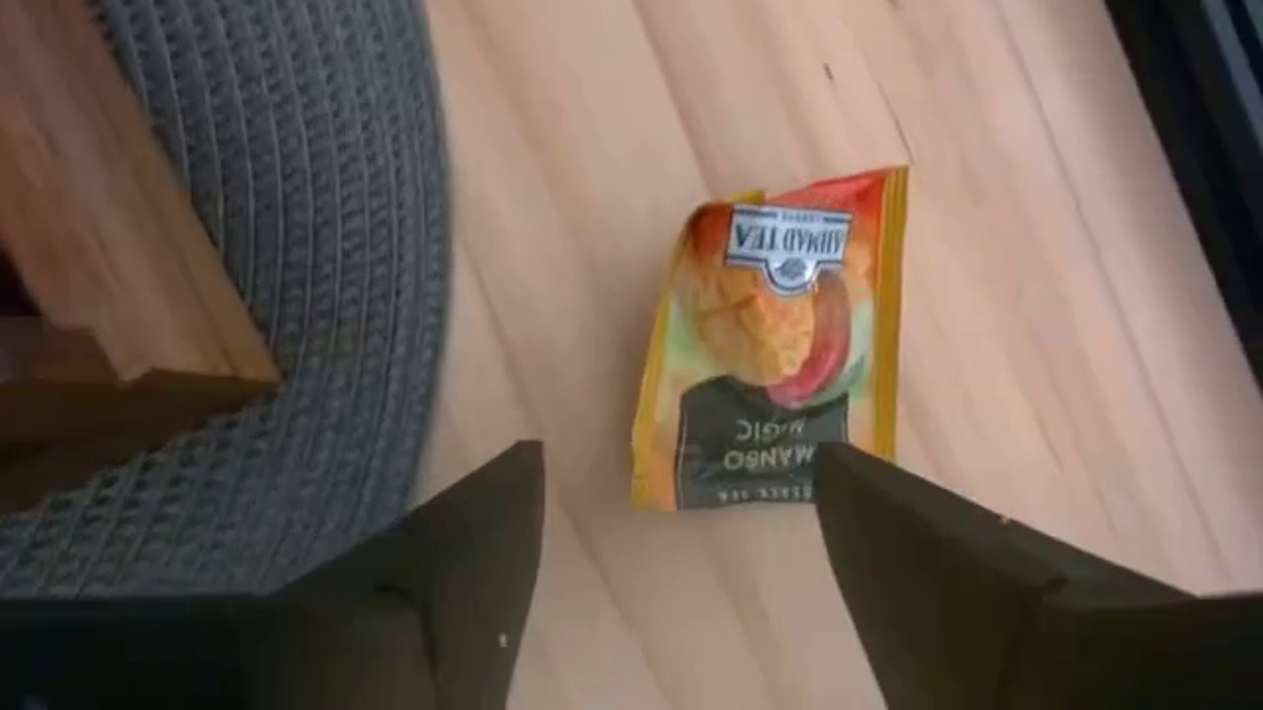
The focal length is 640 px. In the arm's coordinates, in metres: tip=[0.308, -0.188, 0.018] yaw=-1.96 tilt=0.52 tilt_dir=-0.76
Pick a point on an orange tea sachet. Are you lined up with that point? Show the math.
Orange tea sachet: pixel (776, 338)
Where the gripper would land: (655, 462)
Offset right in the picture: about 0.024 m
Offset up in the picture: about 0.026 m
Picture right, in the arm's axes = (cos(yaw), sin(yaw)) = (cos(-1.96), sin(-1.96)) = (-0.379, -0.925)
Picture up, in the arm's axes = (-sin(yaw), cos(yaw)) = (0.925, -0.379)
Move = offset right * picture right + offset up * picture up = 0.024 * (-0.379, -0.925) + 0.026 * (0.925, -0.379) = (0.015, -0.032) m
Target = tip + move = (0.308, -0.188) + (0.015, -0.032) = (0.323, -0.220) m
Length of the move = sqrt(0.015^2 + (-0.032)^2) = 0.035 m
Lined up (within 0.02 m)? 0.035 >= 0.02, so no
